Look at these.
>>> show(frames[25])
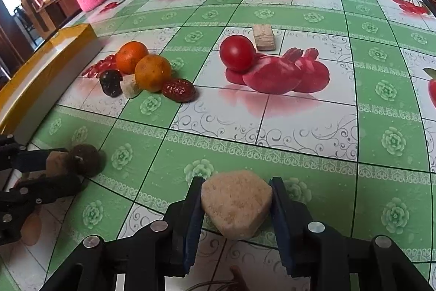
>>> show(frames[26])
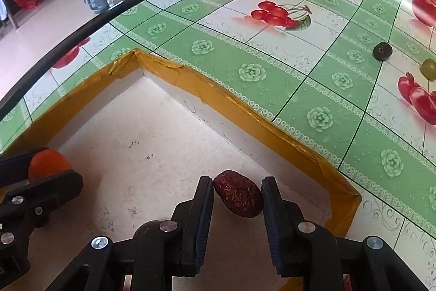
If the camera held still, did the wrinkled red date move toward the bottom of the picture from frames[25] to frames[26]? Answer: yes
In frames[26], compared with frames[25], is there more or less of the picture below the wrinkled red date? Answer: less
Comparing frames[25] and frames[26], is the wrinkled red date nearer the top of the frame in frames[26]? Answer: no
